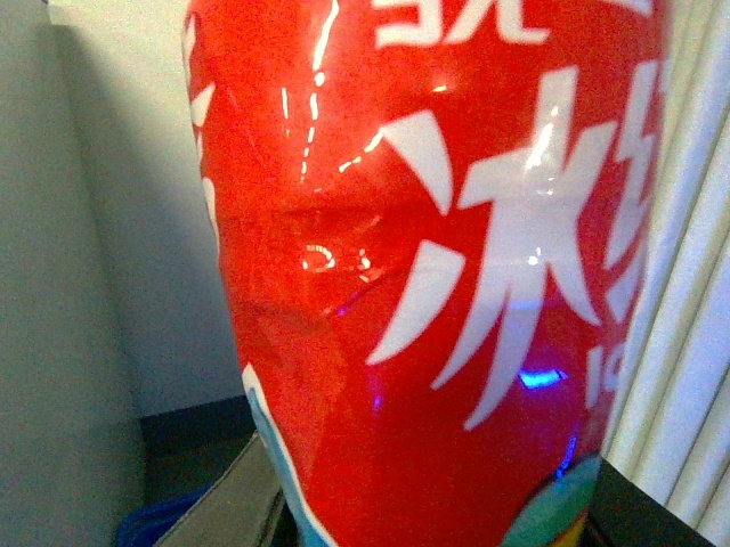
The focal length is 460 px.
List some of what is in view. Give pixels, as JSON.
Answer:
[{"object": "drink", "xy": [434, 286]}]

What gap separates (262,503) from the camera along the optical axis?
0.064 metres

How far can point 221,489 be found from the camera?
6.6 cm
